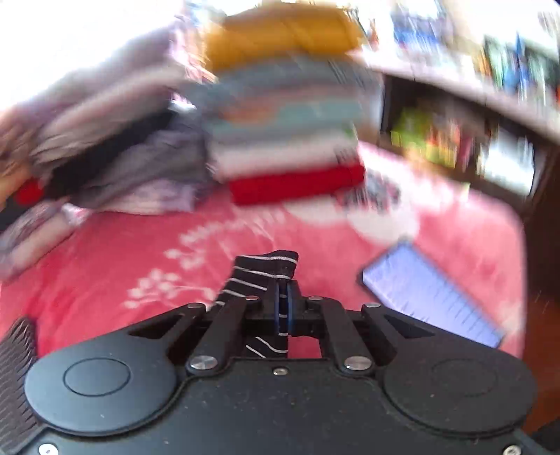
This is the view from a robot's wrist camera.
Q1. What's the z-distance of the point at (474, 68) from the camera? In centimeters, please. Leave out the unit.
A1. 69.0

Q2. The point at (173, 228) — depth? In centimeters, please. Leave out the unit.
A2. 30.0

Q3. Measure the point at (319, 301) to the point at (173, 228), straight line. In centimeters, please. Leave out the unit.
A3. 24.7

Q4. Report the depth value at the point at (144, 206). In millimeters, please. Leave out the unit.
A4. 319

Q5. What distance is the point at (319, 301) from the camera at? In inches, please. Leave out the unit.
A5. 4.1

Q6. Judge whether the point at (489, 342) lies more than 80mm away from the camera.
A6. yes

